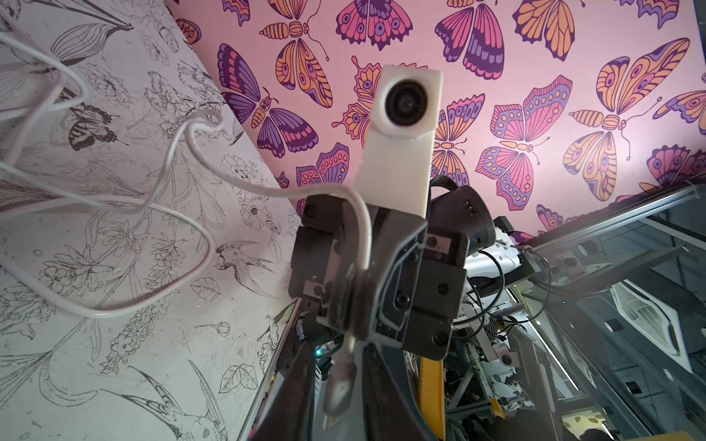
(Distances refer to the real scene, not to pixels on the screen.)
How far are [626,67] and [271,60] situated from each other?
77.8 cm

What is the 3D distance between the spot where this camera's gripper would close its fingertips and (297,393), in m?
0.030

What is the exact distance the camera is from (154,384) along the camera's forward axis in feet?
0.851

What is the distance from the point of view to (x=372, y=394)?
69mm

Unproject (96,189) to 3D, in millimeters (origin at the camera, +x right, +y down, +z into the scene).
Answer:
(-289, -29, 292)

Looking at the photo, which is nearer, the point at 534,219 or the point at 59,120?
the point at 59,120

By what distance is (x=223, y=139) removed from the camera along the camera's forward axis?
55.3 centimetres

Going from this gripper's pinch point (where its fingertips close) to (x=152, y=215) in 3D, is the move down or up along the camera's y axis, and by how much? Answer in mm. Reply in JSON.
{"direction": "up", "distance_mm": 51}

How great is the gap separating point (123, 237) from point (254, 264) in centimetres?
20.5

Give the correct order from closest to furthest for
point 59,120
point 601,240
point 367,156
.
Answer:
point 367,156, point 59,120, point 601,240

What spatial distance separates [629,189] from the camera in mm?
588

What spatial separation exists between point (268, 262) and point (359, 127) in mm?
383

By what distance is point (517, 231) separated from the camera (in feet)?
2.178

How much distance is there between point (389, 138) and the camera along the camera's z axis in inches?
5.64

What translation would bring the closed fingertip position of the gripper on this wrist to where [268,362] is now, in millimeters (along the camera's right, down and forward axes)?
(-116, 171, 303)

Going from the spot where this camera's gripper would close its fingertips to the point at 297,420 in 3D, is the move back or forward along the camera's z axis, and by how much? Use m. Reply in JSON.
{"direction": "back", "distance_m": 0.035}

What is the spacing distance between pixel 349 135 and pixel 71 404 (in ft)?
2.010

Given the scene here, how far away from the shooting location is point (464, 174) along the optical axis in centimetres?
63.6

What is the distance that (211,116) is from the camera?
0.534m

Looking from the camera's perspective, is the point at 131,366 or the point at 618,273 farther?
the point at 618,273

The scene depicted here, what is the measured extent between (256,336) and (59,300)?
24.1 centimetres

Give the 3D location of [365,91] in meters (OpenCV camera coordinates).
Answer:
(0.060, -0.286, 0.606)

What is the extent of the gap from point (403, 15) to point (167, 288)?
0.650 metres

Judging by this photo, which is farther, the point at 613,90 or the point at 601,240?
the point at 601,240

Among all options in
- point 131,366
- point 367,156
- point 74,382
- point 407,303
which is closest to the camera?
point 407,303

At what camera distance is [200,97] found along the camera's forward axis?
1.793ft

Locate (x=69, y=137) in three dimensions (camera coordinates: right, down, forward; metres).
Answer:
(-0.320, -0.087, 0.291)
